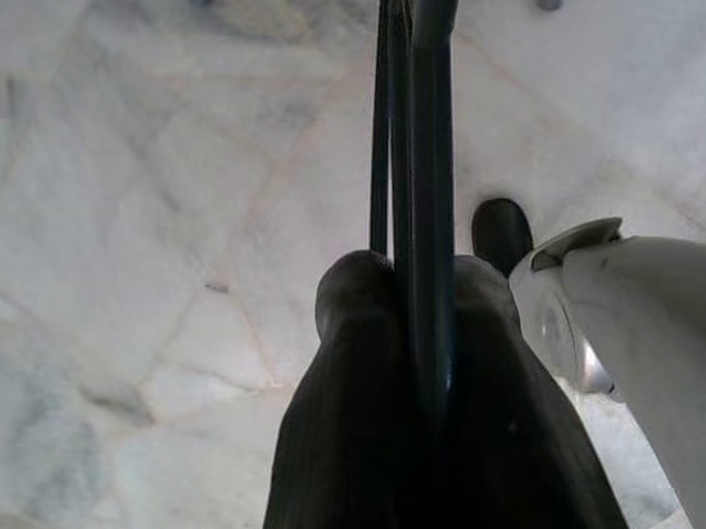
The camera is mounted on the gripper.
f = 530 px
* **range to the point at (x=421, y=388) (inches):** 2.5
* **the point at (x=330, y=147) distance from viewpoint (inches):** 24.5
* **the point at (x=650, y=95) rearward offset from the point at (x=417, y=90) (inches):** 19.6
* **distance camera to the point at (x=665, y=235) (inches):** 23.4
